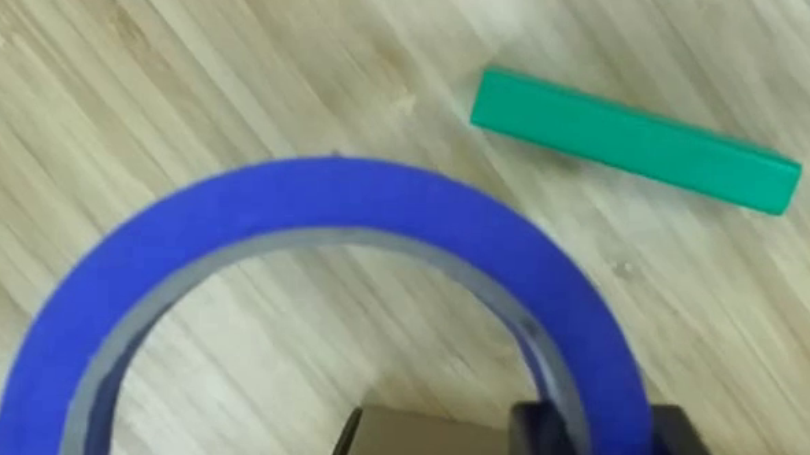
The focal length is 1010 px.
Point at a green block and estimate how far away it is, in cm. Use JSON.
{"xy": [532, 110], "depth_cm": 26.9}
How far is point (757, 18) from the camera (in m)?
0.28
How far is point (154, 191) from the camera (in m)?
0.32
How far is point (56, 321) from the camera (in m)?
0.15
